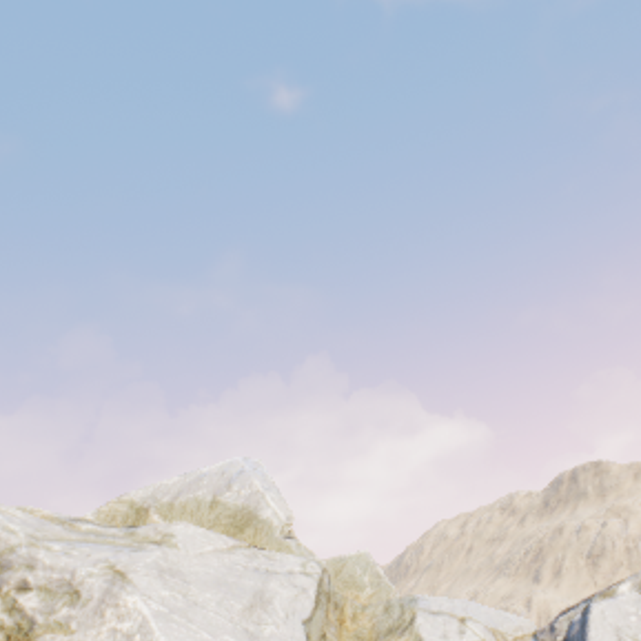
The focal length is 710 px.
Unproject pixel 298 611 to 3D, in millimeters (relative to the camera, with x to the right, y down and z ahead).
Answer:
(-367, 5463, 12837)

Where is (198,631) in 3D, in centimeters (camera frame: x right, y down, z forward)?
(-189, 503, 1125)

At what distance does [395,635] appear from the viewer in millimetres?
14048

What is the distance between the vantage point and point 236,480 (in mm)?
16521

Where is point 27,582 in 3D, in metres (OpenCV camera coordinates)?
(-4.79, 4.48, 12.32)

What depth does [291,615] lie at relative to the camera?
12.6 metres

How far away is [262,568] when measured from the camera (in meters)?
13.7

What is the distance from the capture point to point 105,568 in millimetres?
12182

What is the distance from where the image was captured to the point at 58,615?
38.2 ft

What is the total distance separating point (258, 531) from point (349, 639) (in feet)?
9.95

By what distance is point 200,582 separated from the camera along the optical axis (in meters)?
12.5

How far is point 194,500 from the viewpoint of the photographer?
16.2m

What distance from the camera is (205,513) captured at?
15.8 meters
